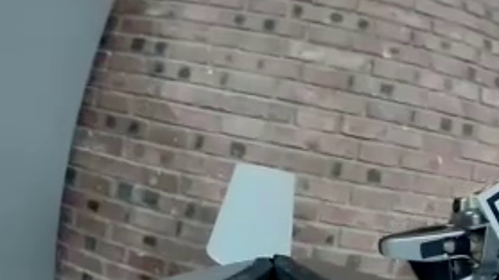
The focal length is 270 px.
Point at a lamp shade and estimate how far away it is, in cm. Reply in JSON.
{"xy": [254, 214], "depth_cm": 44.3}
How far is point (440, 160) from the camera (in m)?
0.672
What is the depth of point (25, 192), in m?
0.482
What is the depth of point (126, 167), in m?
0.689
